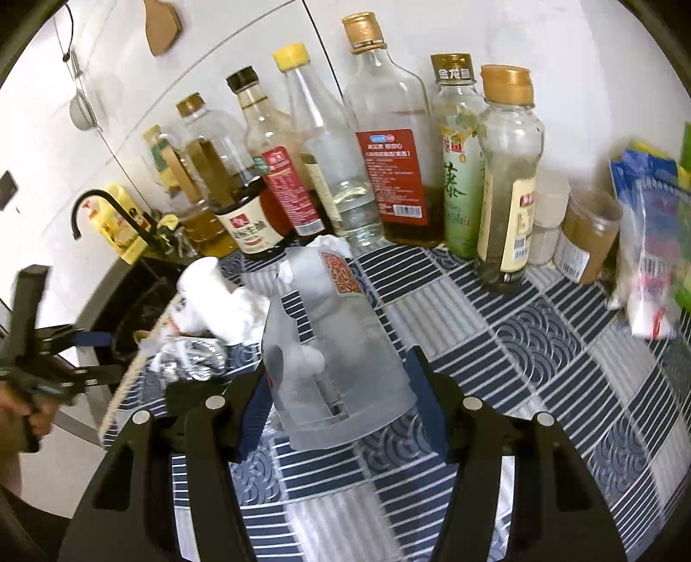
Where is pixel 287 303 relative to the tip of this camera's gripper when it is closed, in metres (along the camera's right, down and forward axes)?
(-0.065, -0.017, 0.181)

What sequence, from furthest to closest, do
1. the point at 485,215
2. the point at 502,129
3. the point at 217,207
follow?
the point at 217,207
the point at 485,215
the point at 502,129

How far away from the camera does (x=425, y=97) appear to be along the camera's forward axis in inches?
7.15

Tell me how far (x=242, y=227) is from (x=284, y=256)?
74 millimetres

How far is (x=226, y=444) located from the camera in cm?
6.1

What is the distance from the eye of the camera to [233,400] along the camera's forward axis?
0.255 feet

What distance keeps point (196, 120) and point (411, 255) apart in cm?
31.1

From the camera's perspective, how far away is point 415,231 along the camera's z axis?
283 millimetres

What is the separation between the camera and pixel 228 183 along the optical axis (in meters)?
0.294

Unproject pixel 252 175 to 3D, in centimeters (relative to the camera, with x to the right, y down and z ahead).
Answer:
(-11.5, -14.6, 31.3)

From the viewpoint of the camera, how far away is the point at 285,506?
0.162 metres

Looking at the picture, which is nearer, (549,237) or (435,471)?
(435,471)

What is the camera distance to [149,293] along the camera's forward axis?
59.7 centimetres

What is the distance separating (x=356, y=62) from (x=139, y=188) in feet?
2.619

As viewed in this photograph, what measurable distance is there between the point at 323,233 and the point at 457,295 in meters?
0.186

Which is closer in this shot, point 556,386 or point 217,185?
point 556,386

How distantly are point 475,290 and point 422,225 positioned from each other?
0.088 m

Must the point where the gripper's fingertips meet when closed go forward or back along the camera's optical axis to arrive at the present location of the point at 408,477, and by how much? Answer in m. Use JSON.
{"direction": "forward", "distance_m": 0.027}

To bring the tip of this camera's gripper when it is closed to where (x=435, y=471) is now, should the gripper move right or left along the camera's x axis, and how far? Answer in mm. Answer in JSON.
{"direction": "right", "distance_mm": 68}

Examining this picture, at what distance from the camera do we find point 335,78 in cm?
22.4

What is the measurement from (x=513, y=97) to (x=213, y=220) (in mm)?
416

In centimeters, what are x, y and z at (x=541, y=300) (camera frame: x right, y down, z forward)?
(19.5, 1.3, 20.5)

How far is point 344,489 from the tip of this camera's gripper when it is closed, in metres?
0.126

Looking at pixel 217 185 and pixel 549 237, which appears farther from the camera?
pixel 217 185

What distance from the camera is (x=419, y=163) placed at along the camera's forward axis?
21.9cm

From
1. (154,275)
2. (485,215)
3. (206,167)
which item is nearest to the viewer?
(485,215)

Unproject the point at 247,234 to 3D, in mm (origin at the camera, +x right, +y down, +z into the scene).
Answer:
(-128, -73, 343)
